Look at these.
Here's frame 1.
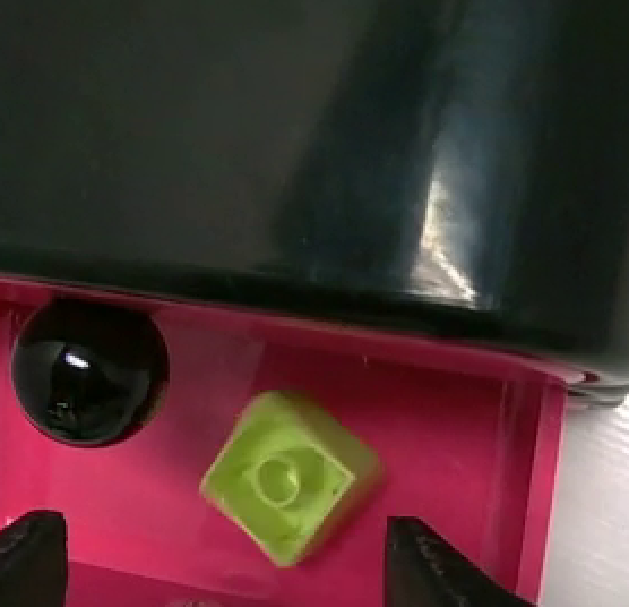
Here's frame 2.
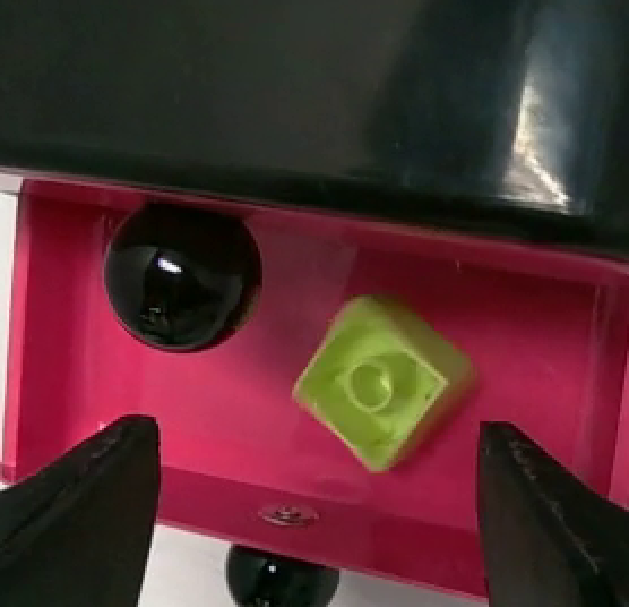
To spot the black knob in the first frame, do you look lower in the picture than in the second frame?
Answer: yes
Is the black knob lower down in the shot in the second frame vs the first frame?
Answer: no
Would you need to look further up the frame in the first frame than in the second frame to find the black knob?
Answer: no
